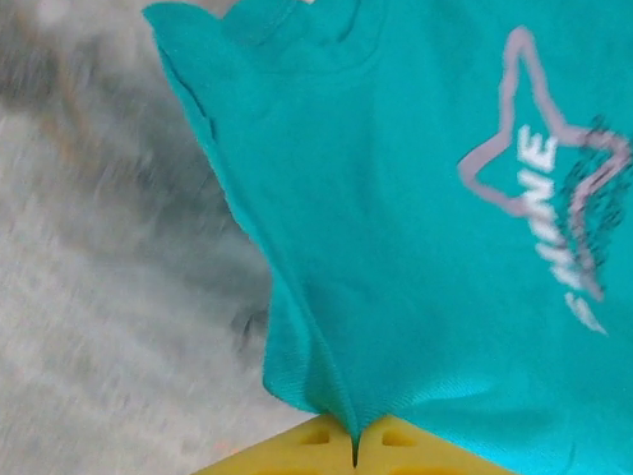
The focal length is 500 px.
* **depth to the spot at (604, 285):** 324 mm
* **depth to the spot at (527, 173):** 307 mm
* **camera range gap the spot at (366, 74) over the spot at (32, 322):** 56 mm
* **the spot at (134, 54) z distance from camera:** 234 mm
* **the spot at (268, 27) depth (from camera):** 253 mm
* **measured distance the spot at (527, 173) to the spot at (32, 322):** 277 mm
